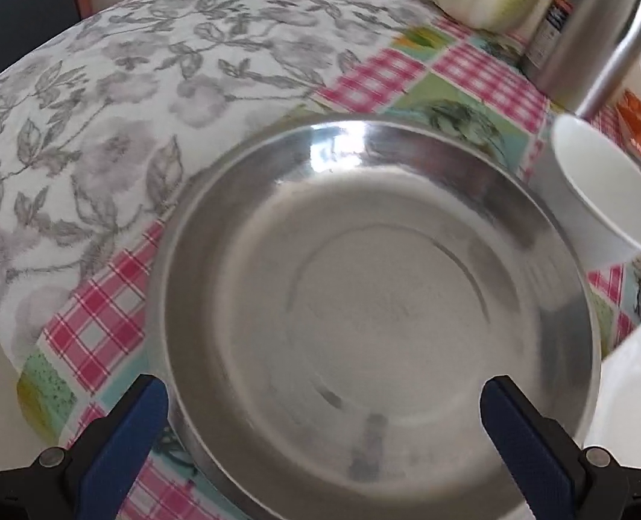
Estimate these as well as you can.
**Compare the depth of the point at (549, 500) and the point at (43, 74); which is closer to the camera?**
point at (549, 500)

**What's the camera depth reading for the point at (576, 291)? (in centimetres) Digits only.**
17.8

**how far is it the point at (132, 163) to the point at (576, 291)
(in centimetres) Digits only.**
28.6

